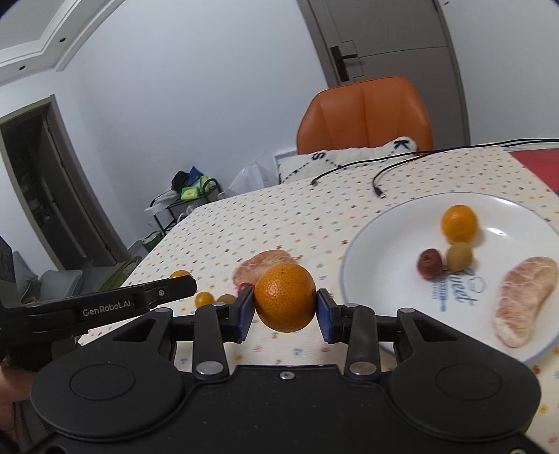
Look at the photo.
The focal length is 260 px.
To line the orange at (286, 290) up vertically with the brown-green fruit at (458, 256) in the picture, must the orange at (286, 290) slide to the right? Answer in JSON. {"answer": "yes"}
If the arm drove the camera straight at either of the dark red fruit at (429, 264) or the orange at (286, 290) at the same speed, which would leave more time to stop before impact? Answer in JSON. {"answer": "the dark red fruit"}
If the orange at (286, 290) were nudged slightly to the left from the camera's view, would the orange at (286, 290) and the dark red fruit at (429, 264) end up further apart or closer together? Answer in JSON. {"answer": "further apart"}
Suppose someone stood far beyond both objects, looking straight back toward the camera. Which would be farther from them, the orange at (286, 290) or the dark red fruit at (429, 264)? Answer in JSON. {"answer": "the orange"}
